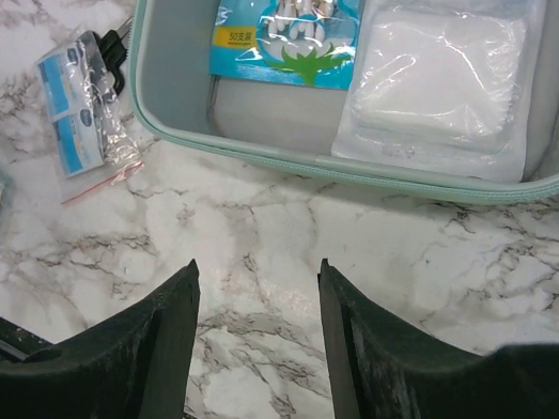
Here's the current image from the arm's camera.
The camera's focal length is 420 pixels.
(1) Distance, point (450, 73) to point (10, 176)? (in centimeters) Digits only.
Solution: 37.5
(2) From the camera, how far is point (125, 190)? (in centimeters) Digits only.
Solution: 32.9
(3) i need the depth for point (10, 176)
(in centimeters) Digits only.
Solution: 38.0
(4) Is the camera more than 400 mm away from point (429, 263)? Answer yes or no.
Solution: no
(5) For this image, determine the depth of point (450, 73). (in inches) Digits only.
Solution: 8.5
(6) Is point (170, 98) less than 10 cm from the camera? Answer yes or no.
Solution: no
